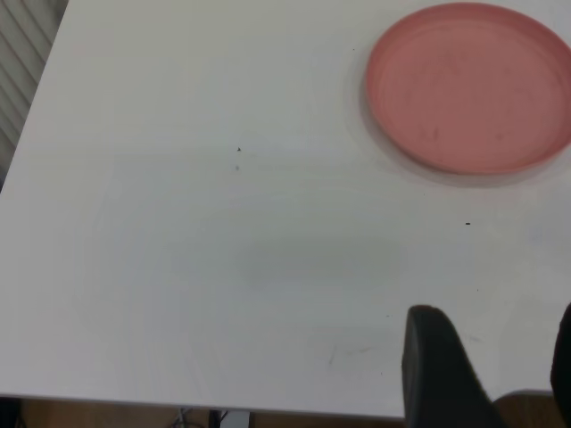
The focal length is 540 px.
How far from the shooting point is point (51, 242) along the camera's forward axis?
0.473m

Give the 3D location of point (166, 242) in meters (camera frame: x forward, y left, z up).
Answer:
(0.468, 0.107, -0.018)

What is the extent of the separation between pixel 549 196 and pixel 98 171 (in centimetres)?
39.8

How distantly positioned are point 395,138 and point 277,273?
16.3 centimetres

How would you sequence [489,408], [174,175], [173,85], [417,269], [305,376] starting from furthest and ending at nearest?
[173,85] → [174,175] → [417,269] → [305,376] → [489,408]

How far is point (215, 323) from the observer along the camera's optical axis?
43.6 centimetres

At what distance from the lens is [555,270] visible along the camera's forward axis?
0.443 meters

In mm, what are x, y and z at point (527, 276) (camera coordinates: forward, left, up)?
(442, -189, -45)

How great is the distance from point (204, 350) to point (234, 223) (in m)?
0.111

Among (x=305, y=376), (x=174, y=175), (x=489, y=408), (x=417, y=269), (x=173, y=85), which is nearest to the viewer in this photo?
(x=489, y=408)

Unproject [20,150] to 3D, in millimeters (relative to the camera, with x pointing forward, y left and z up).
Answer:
(516, 253, 66)

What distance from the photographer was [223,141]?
0.511 meters

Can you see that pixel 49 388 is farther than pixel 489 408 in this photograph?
Yes

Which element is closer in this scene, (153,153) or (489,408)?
(489,408)

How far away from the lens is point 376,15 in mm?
570

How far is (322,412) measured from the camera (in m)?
0.405

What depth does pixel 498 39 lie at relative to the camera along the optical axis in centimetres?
54.8

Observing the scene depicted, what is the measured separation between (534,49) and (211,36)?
323 millimetres

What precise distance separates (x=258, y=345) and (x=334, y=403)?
7.2cm

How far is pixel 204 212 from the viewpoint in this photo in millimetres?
479

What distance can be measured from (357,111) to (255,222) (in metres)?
0.148

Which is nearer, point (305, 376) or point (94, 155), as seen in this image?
point (305, 376)

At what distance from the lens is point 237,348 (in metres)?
0.426
